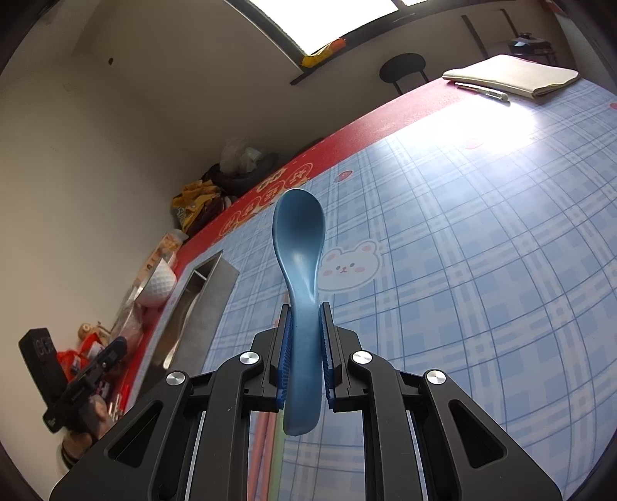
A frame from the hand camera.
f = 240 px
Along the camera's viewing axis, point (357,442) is 96 mm out.
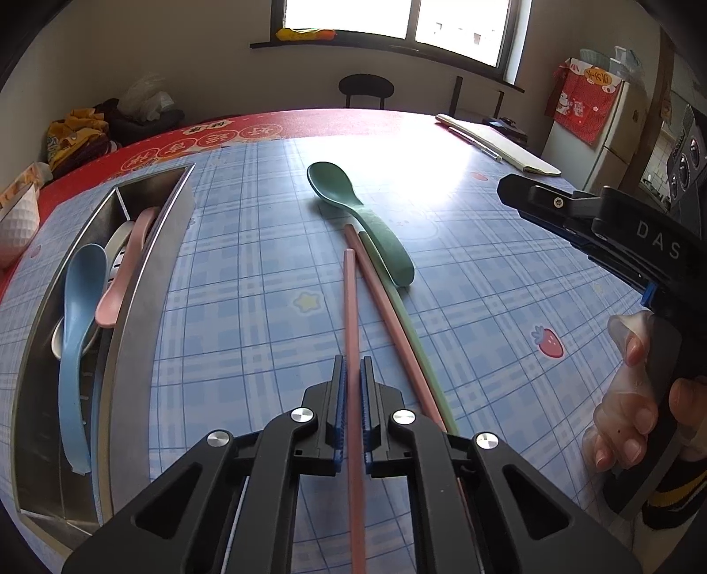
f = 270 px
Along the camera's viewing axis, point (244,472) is 61 mm out.
